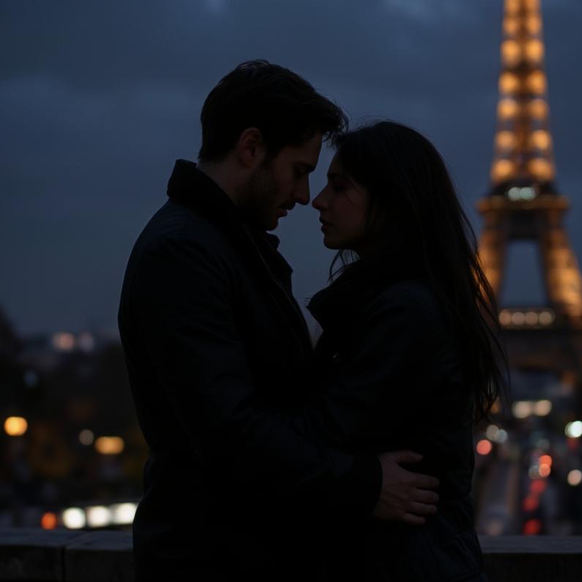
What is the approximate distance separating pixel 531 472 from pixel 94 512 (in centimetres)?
3609

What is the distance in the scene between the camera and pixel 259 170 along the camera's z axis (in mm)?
3283

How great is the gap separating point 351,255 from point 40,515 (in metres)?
22.9

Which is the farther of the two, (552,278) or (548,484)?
(552,278)

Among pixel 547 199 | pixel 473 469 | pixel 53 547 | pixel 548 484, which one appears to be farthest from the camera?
pixel 547 199

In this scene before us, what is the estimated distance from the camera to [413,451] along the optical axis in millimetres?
3076

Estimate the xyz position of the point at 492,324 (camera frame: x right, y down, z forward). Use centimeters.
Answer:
(63, 10, 366)

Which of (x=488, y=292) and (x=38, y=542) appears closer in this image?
(x=488, y=292)

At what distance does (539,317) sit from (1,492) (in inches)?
1433

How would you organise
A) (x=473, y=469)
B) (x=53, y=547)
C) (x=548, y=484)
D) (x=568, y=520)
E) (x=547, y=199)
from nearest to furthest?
(x=473, y=469) < (x=53, y=547) < (x=568, y=520) < (x=548, y=484) < (x=547, y=199)

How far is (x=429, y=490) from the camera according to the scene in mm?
3051

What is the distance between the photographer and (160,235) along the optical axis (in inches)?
121

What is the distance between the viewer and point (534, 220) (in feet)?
195

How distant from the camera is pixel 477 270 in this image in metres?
3.32

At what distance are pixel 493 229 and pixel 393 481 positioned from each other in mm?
57624

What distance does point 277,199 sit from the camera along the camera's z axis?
3.33 m

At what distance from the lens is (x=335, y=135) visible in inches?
134

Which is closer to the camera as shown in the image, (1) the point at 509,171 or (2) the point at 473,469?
(2) the point at 473,469

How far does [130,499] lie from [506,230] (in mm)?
37010

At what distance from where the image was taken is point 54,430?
42.9m

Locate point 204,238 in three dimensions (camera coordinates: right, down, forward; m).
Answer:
(-0.23, -0.14, 3.09)

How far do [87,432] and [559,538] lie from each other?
175ft

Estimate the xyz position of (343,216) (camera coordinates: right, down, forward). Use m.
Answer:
(0.15, -0.21, 3.36)
